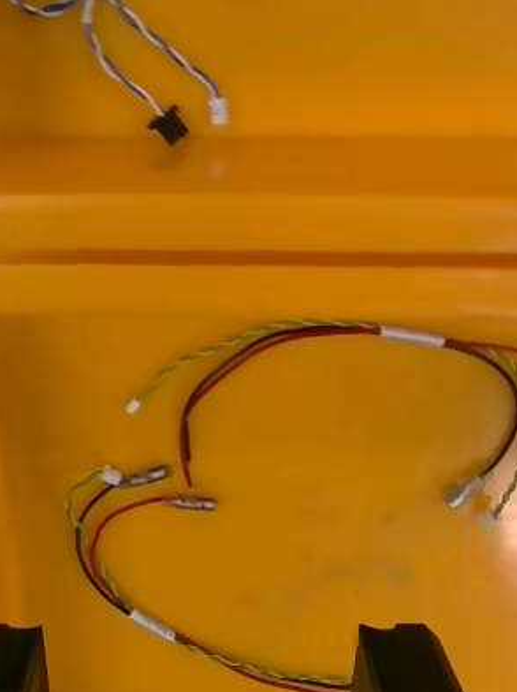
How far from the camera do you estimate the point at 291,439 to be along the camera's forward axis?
0.920 feet

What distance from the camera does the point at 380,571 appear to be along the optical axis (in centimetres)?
31.0

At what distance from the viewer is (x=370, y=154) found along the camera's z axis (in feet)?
0.726

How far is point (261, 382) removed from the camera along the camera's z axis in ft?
0.883

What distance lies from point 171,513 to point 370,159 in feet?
0.547

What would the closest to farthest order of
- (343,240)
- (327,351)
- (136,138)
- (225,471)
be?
(343,240)
(136,138)
(327,351)
(225,471)

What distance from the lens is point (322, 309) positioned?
18.8 centimetres

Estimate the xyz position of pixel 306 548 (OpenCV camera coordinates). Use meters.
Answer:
(0.020, 0.086, 0.303)

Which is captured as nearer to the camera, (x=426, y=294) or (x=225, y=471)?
(x=426, y=294)

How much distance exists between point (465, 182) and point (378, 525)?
16.1cm

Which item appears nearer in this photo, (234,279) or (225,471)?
(234,279)

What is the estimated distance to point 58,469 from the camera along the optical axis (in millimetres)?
284

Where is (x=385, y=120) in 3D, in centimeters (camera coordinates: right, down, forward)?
(4.2, -7.4, 22.9)

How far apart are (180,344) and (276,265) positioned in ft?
0.285

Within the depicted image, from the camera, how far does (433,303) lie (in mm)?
188

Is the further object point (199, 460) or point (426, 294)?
point (199, 460)

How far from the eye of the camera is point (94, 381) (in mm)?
267

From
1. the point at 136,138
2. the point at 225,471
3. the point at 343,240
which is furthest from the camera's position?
the point at 225,471

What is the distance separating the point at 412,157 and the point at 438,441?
118 millimetres

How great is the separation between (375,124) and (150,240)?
0.313 ft

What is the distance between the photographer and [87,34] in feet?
0.699

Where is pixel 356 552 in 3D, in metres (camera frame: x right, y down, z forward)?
(0.041, 0.087, 0.305)

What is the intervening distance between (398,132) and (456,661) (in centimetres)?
24.2
